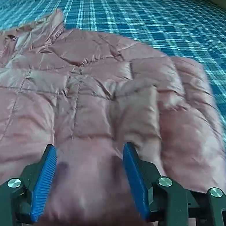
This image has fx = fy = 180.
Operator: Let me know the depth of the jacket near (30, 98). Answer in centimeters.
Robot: 17.0 centimeters
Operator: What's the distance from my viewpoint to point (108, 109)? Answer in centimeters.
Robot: 16.2 centimeters
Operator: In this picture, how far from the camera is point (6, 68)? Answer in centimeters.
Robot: 20.7 centimeters
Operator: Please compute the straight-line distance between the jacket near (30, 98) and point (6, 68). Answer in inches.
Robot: 3.3 inches
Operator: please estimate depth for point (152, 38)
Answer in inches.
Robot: 12.0 inches
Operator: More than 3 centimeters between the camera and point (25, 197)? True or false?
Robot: True
